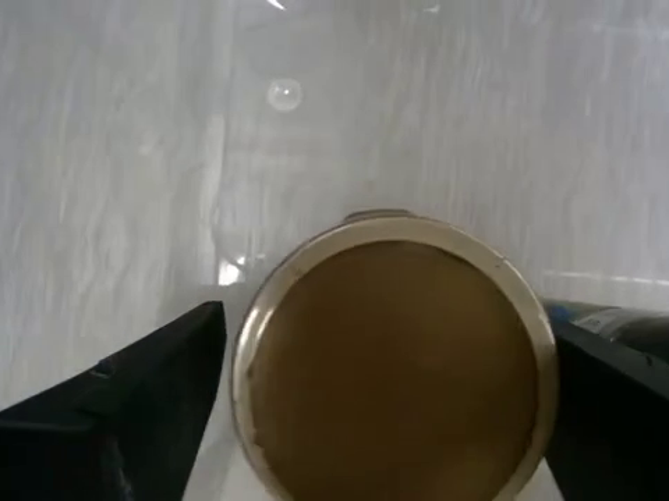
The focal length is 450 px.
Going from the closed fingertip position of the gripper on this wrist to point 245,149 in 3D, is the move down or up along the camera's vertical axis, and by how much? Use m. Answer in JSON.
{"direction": "up", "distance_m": 0.061}

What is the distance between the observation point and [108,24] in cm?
18.9

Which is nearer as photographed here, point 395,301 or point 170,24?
point 395,301

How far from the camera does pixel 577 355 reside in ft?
0.262

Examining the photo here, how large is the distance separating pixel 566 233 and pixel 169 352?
180 mm

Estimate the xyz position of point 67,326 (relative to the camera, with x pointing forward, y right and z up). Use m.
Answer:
(0.183, -0.110, -0.031)

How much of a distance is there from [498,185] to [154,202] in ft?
0.484

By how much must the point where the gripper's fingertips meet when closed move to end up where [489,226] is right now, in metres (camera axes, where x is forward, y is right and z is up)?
(0.088, 0.058, 0.029)

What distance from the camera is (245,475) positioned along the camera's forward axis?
18.5 centimetres

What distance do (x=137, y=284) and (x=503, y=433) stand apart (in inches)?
6.06

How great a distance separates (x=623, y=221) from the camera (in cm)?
20.1

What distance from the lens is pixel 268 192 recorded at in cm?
19.1

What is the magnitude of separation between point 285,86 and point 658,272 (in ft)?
0.603

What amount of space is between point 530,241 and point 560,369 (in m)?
0.125

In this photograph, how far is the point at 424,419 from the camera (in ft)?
0.272

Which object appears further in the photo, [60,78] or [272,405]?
[60,78]

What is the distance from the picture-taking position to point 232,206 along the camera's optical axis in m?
0.190

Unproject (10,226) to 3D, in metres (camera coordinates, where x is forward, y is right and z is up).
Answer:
(0.183, -0.134, 0.010)

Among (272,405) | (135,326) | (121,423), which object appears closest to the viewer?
(121,423)

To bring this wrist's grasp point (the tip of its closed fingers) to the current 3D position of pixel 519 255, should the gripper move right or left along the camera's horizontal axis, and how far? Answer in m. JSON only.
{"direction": "right", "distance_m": 0.071}

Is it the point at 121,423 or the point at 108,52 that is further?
the point at 108,52

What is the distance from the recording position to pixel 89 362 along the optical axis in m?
0.183

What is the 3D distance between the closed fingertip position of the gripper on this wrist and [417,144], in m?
0.112

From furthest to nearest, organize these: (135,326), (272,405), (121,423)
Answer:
(135,326), (272,405), (121,423)

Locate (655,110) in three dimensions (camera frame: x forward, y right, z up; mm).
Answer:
(204, 145, 63)

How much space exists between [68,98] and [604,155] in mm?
233

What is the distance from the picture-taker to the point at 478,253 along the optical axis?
0.269ft
